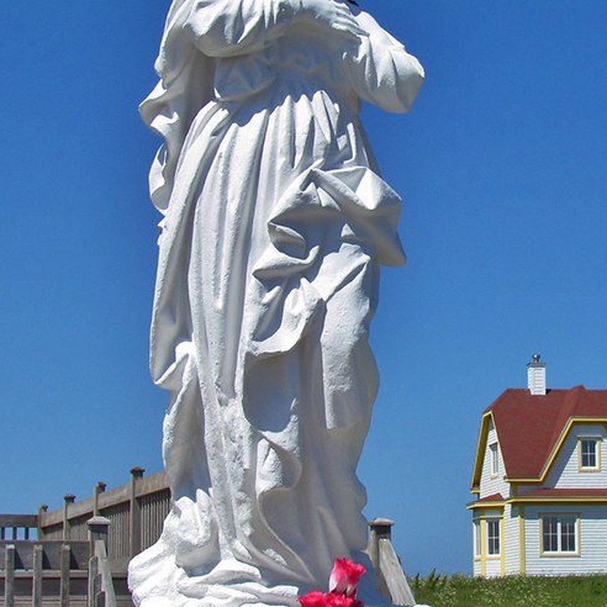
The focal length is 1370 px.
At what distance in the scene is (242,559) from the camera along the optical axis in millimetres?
5243

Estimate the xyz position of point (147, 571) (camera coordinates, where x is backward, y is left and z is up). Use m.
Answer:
(-5.69, 0.64, -1.11)

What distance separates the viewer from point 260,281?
5.20 metres

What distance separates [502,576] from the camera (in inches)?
1340

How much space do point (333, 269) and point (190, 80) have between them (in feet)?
3.63

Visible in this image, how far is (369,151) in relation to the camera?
18.6 ft

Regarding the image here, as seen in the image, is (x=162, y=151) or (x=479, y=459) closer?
(x=162, y=151)

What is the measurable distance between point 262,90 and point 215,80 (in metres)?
0.21

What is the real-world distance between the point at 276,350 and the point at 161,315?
677 mm

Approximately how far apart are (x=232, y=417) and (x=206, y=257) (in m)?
0.64

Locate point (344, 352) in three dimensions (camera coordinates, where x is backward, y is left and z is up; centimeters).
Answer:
(-511, -15, -18)

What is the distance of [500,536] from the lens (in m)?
37.2

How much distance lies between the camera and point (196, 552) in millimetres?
5350

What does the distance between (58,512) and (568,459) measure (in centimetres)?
2367

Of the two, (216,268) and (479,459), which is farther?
(479,459)

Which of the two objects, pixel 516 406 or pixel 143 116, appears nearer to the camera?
pixel 143 116

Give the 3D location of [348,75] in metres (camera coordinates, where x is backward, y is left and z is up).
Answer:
(-5.61, -0.18, 0.93)

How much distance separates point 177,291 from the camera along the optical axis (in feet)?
18.3

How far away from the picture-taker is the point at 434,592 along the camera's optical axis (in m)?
21.7

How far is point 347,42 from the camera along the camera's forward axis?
5.59 meters

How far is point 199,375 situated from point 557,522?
32.5 meters
